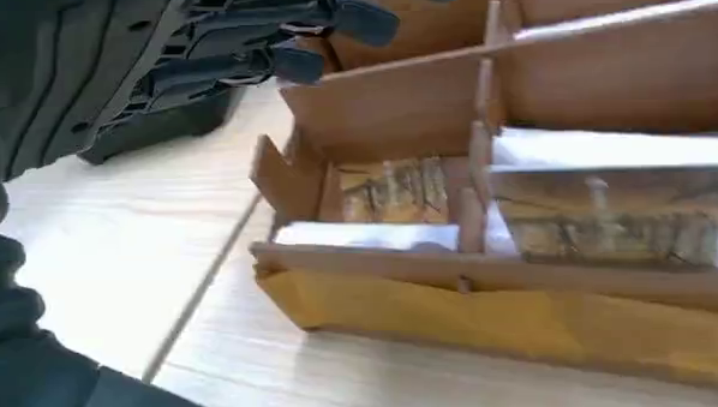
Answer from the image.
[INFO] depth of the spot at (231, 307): 0.30 m
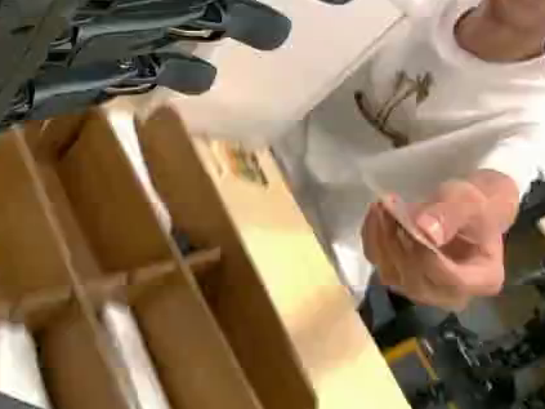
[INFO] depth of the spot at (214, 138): 0.64 m
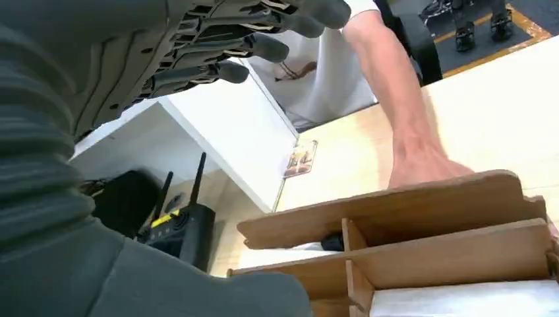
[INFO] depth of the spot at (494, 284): 0.15 m
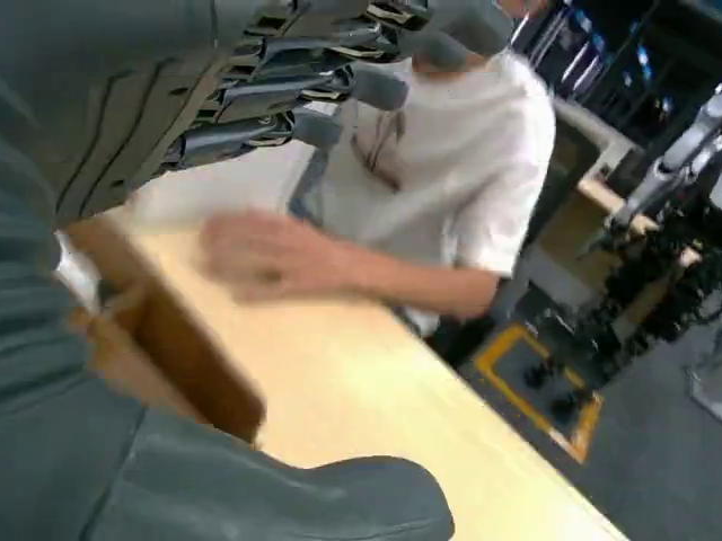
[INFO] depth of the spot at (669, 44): 3.96 m
